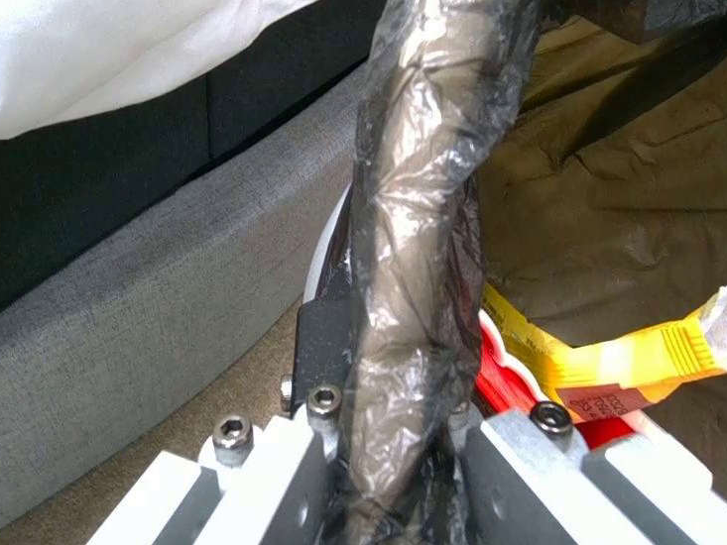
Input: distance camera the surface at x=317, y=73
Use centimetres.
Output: 46.3 centimetres
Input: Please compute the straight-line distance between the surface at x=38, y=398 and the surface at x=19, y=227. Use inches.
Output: 4.3 inches
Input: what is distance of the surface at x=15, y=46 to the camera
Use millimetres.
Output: 140 millimetres
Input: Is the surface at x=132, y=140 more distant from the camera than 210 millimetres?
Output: Yes
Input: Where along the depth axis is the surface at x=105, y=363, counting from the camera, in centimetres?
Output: 36.3 centimetres
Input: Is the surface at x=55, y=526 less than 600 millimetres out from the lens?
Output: Yes
